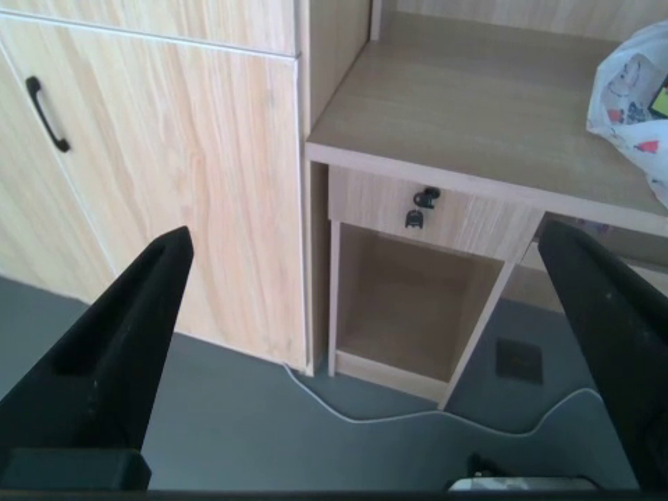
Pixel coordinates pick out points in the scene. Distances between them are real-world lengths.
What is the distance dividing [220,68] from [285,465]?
29.55 inches

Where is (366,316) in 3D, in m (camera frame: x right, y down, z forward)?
(0.069, 0.146, 1.009)

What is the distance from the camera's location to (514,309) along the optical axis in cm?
114.5

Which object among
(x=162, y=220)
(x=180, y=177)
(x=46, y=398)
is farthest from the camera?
(x=162, y=220)

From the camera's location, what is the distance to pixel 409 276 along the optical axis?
3.537ft

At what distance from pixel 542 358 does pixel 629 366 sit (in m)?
1.082

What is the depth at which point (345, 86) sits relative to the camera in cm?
65.8

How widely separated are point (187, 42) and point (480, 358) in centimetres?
89.1

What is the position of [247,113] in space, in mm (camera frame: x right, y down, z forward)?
(-108, -168, 562)

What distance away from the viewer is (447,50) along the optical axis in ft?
2.398

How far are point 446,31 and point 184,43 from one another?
45.8 centimetres

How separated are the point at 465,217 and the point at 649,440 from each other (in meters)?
0.527

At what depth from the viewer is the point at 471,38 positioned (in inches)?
29.91

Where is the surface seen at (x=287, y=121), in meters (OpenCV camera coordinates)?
(-0.058, -0.155, 0.556)

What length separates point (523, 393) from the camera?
1.015 m

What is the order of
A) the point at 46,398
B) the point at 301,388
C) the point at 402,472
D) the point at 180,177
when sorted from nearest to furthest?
the point at 46,398 < the point at 180,177 < the point at 402,472 < the point at 301,388

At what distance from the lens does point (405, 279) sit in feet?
3.526

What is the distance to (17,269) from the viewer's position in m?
1.031

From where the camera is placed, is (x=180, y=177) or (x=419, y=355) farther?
(x=419, y=355)

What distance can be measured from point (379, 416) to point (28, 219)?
31.95 inches

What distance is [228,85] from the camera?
1.779 ft

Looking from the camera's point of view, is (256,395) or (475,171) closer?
(475,171)
